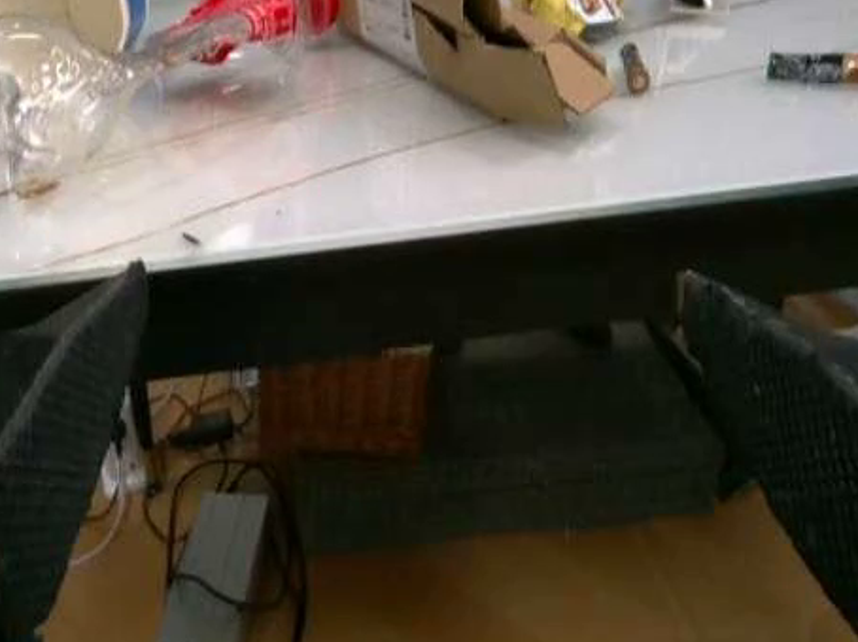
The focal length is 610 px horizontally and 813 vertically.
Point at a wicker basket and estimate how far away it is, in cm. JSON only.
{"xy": [354, 405], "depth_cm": 107.9}
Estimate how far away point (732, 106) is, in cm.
28.3
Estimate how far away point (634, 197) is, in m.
0.224
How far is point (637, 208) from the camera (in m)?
0.223
